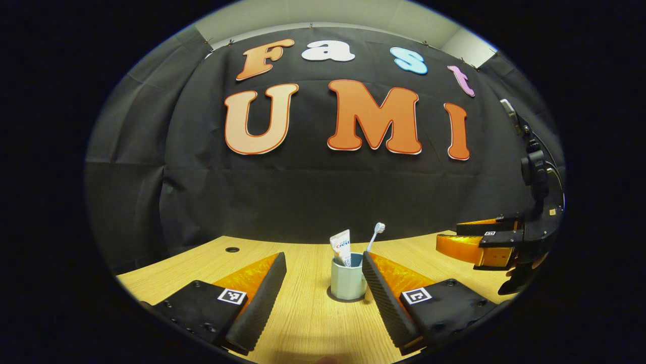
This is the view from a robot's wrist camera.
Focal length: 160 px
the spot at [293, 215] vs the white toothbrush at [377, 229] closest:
the white toothbrush at [377, 229]
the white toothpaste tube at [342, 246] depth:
265 millimetres
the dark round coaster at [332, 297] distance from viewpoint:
281 millimetres
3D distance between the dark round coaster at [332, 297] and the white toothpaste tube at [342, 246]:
162 millimetres
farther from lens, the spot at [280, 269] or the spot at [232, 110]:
the spot at [232, 110]
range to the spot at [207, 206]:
564 millimetres
